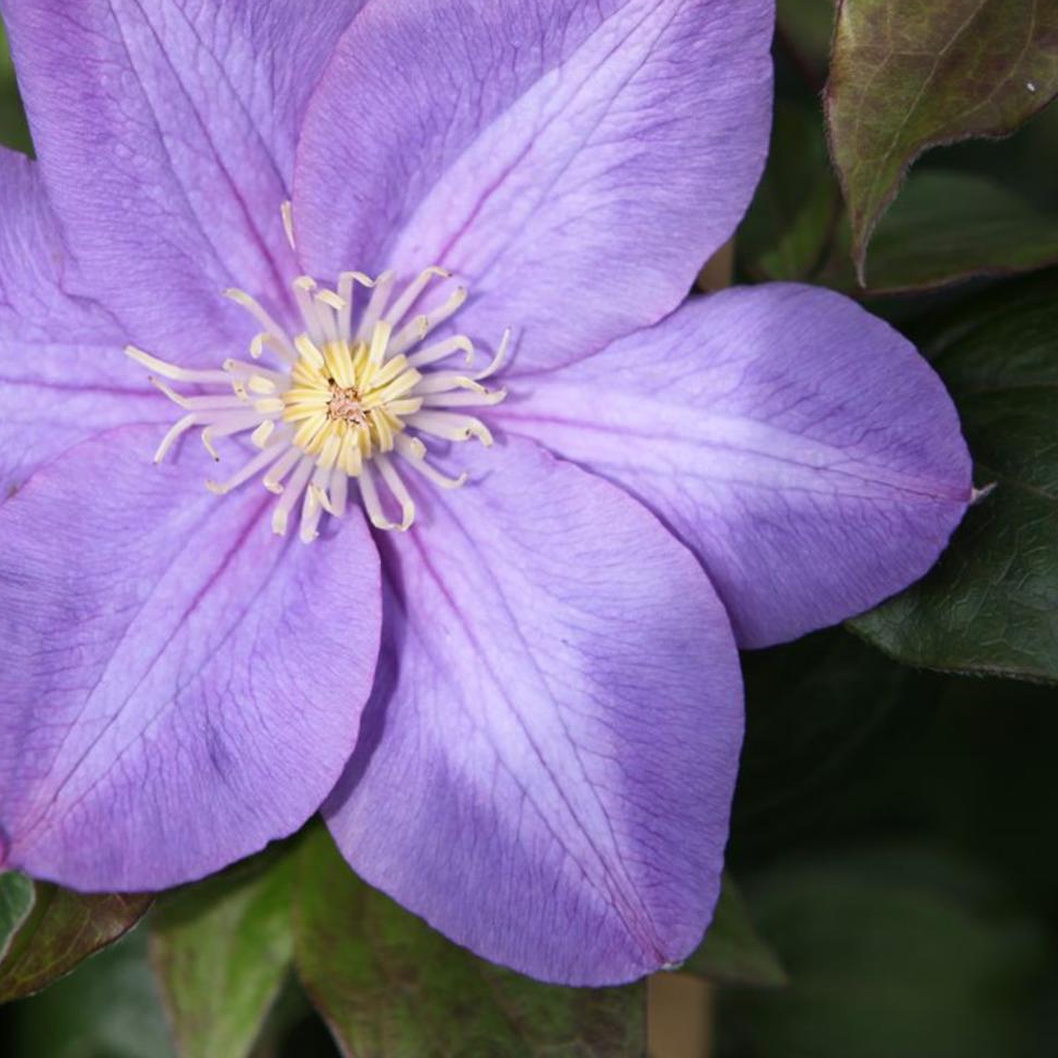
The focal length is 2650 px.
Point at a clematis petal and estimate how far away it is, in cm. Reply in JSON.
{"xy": [547, 729], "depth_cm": 28.3}
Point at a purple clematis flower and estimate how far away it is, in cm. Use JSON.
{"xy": [346, 408], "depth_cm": 29.7}
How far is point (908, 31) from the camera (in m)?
0.277
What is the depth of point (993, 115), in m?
0.271
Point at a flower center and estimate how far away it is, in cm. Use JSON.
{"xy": [338, 397], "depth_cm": 29.8}
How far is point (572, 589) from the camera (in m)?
0.287
